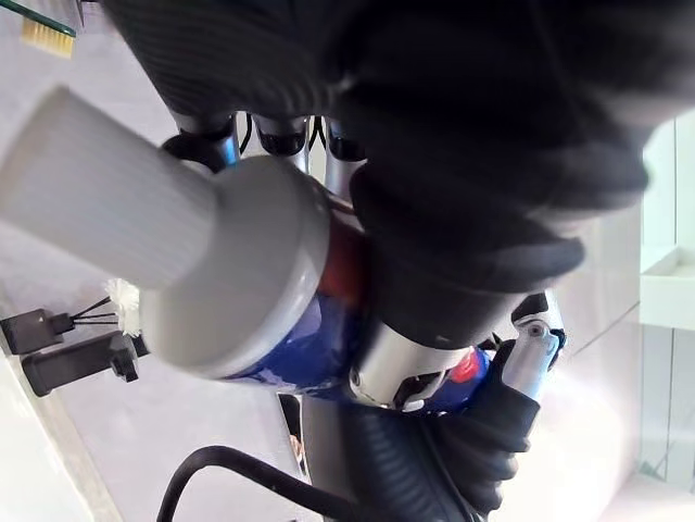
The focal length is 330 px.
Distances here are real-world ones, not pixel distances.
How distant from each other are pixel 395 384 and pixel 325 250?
1.68 inches

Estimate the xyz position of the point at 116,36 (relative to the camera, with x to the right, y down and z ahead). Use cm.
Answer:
(-33.0, -32.2, 45.3)

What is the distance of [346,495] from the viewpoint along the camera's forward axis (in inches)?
5.02

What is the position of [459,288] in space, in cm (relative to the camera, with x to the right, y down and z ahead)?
(2.0, 0.3, 6.2)

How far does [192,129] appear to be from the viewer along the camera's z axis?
94mm

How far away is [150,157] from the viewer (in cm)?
6.1

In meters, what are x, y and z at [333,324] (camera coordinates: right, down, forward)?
(-0.005, 0.013, 0.078)

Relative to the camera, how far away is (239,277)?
71mm

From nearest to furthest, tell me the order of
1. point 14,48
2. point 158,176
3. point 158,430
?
1. point 158,176
2. point 14,48
3. point 158,430

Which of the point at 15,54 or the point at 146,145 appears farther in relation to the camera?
the point at 15,54

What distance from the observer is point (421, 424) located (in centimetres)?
14.8

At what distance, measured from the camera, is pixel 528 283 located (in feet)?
0.204

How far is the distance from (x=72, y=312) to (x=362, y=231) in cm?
53.8

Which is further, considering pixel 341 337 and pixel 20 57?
pixel 20 57

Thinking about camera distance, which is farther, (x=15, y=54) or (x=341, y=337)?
(x=15, y=54)

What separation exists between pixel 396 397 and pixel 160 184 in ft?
0.254

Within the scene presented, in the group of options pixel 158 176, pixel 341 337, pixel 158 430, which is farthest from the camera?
pixel 158 430

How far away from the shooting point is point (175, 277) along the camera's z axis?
0.073 meters

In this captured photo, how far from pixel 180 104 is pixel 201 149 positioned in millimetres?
21

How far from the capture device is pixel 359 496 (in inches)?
4.96

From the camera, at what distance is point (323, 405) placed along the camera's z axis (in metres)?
0.125

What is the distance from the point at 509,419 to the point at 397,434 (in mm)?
76

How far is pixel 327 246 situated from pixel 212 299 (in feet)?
0.093
